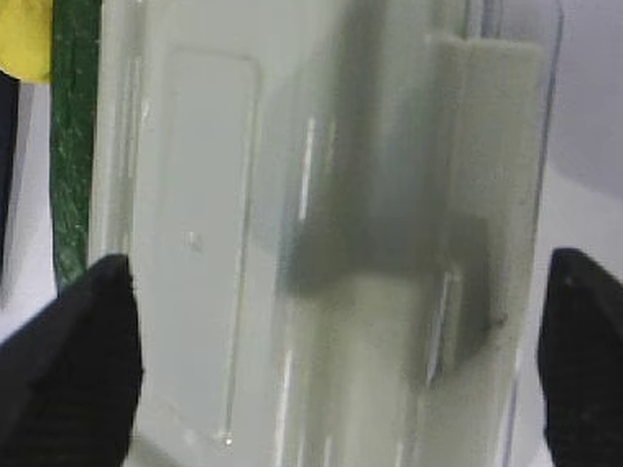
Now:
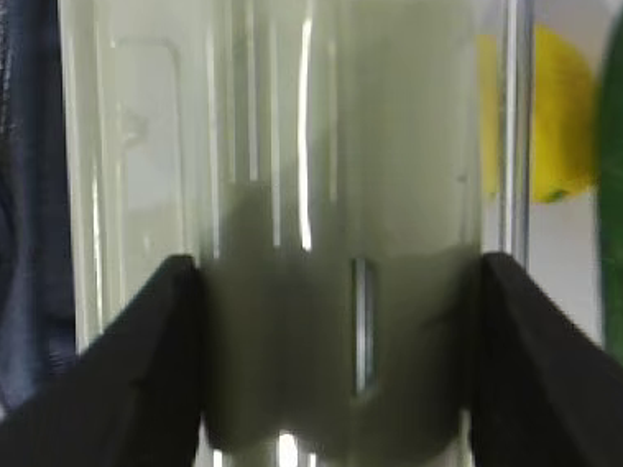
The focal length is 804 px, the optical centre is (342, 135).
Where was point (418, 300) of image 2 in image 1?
moved
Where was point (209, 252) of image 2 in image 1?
moved
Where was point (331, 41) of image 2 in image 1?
moved
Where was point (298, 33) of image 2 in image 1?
moved
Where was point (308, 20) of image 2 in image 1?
moved
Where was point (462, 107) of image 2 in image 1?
moved
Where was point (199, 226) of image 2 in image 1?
moved
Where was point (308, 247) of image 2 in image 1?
moved
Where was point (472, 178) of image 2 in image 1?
moved
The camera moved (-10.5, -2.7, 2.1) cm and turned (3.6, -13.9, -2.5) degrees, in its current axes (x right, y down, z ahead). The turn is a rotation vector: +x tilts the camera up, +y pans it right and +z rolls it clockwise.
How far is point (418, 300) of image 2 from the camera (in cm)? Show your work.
In image 1: it moved, so can't triangulate
Depth ≈ 9.6 cm
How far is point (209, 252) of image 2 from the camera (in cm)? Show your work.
In image 1: it moved, so can't triangulate
Depth ≈ 10.5 cm
